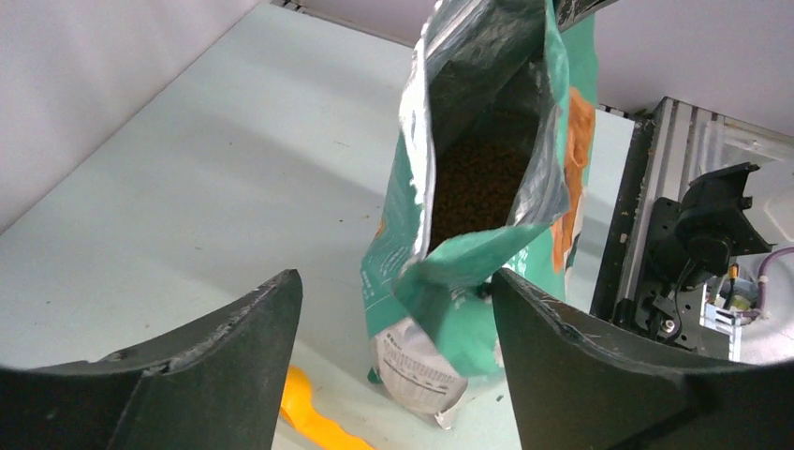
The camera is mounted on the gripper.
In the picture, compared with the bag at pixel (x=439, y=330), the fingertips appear higher.
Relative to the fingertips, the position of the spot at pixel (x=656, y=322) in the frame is lower.
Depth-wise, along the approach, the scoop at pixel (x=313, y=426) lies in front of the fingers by 19mm.
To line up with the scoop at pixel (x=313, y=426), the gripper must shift left.
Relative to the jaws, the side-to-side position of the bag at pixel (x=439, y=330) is 17mm right.
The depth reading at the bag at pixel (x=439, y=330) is 160mm.
